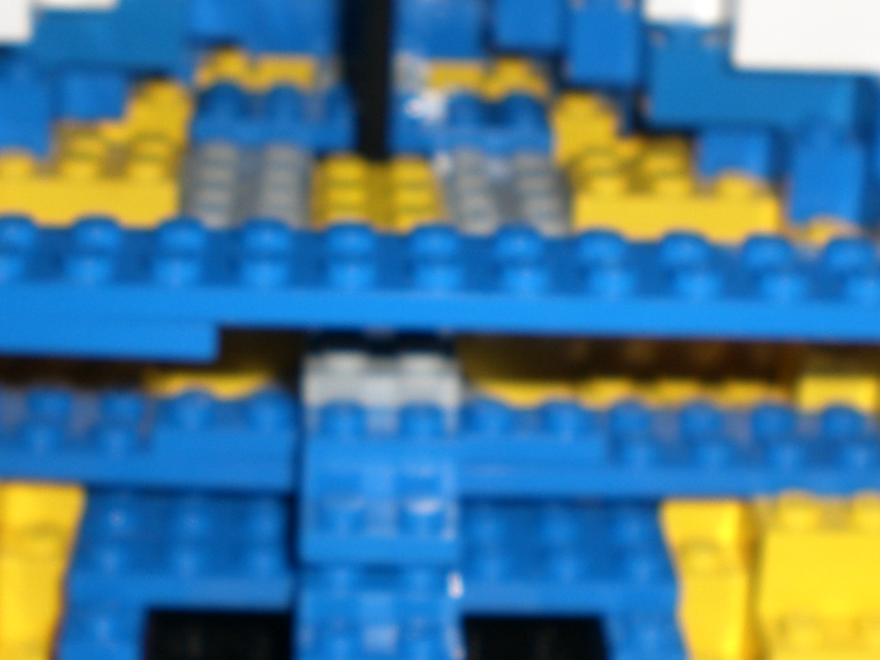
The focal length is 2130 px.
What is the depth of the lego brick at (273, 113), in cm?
28.2
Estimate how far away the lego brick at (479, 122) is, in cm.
28.5
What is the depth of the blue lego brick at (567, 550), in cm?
22.8
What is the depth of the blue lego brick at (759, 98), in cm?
25.7
